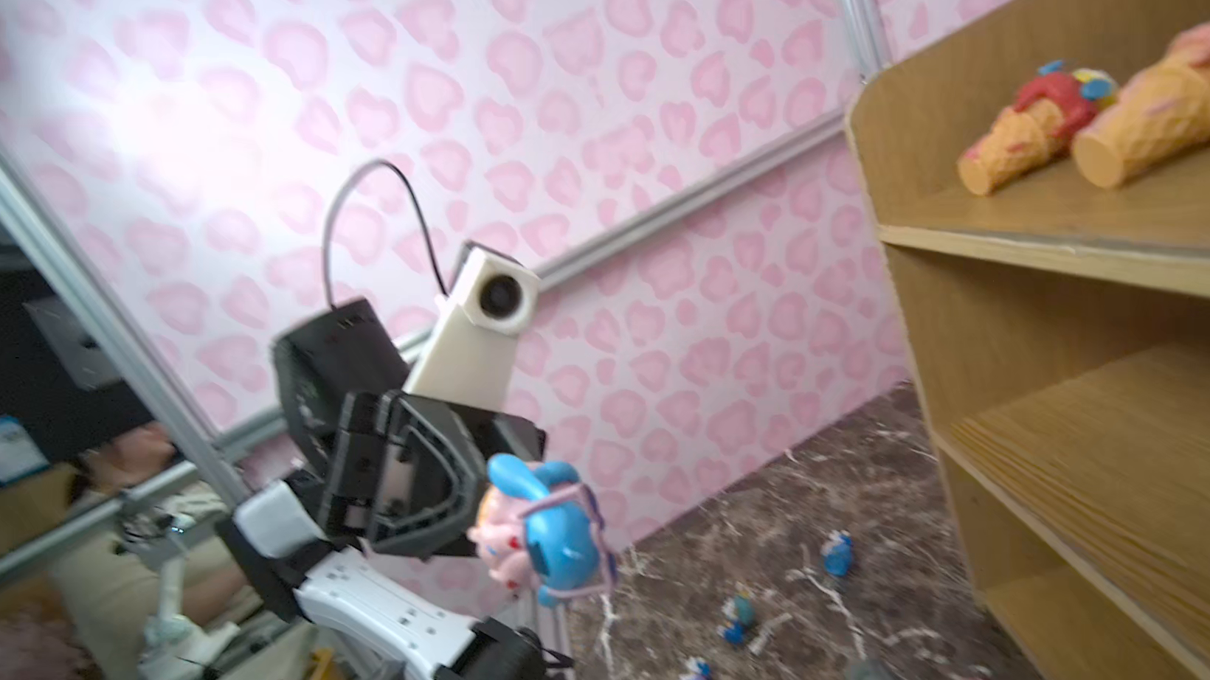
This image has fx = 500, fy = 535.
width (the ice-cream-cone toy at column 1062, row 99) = 0.034 m
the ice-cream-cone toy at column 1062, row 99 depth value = 0.238 m
